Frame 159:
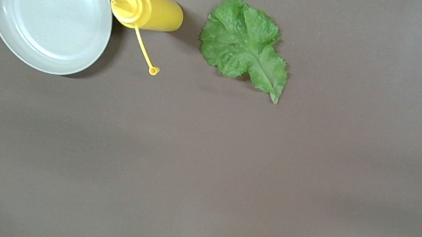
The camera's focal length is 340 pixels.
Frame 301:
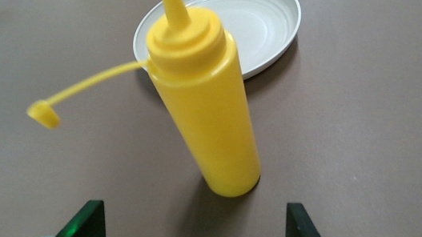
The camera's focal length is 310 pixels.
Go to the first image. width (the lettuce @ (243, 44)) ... 143 mm.
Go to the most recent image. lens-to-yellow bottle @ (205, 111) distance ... 161 mm.
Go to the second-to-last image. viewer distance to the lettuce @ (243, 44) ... 522 mm.
